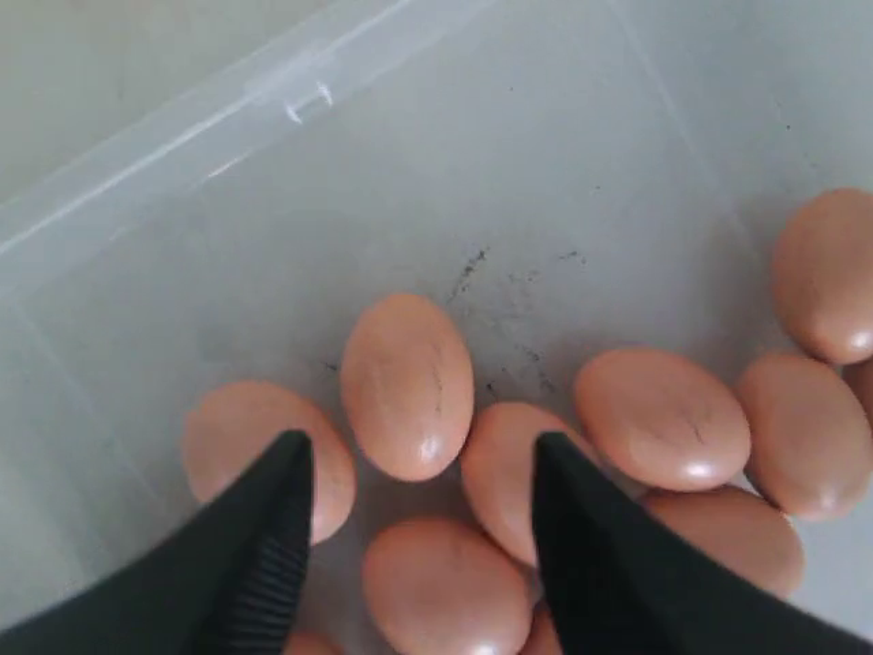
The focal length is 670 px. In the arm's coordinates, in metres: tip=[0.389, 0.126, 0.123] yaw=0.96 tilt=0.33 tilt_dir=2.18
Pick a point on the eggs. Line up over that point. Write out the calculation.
Eggs: at (408, 388)
Going straight down, the gripper lands at: (397, 395)
Error right in the image ≈ 0.004 m
Error up in the image ≈ 0.001 m
Image right, in the arm's axes = (cos(yaw), sin(yaw)) = (cos(0.96), sin(0.96)) = (0.574, 0.819)
Image up, in the arm's axes = (-sin(yaw), cos(yaw)) = (-0.819, 0.574)
Move = error right × image right + error up × image up = 0.004 × (0.574, 0.819) + 0.001 × (-0.819, 0.574) = (0.001, 0.004) m
New position = tip + move = (0.389, 0.126) + (0.001, 0.004) = (0.390, 0.130) m
Length of the move = √(0.001² + 0.004²) = 0.004 m
Lined up before moving (within 0.02 m)? 0.004 < 0.02, so yes
